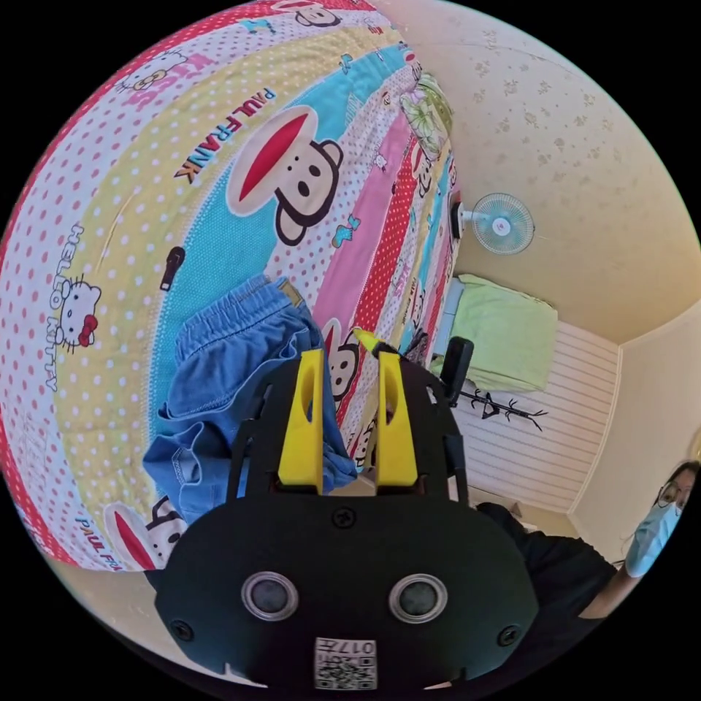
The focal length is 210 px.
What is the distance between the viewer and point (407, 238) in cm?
49.6

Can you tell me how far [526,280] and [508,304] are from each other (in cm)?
30.7

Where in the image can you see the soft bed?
(146, 183)

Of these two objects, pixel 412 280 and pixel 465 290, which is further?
pixel 465 290

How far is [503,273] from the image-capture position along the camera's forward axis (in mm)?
1461

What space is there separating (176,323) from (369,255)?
0.351 meters

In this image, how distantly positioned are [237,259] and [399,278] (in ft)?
1.393

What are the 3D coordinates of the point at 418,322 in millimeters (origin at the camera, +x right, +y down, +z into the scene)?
(246, -136, 759)

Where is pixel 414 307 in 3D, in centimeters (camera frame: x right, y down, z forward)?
(21.1, -17.4, 68.7)

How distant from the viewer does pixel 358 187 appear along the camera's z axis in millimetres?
293

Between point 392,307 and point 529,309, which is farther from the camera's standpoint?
point 529,309

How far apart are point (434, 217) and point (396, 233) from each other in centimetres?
38.8

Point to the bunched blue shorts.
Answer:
(226, 380)

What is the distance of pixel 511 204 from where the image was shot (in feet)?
2.114

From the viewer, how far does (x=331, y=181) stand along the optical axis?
24.5cm

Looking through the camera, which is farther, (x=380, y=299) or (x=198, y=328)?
(x=380, y=299)

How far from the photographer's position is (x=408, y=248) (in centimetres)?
51.8

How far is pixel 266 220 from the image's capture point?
19.5 cm

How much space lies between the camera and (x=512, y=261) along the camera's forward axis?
125.5 centimetres
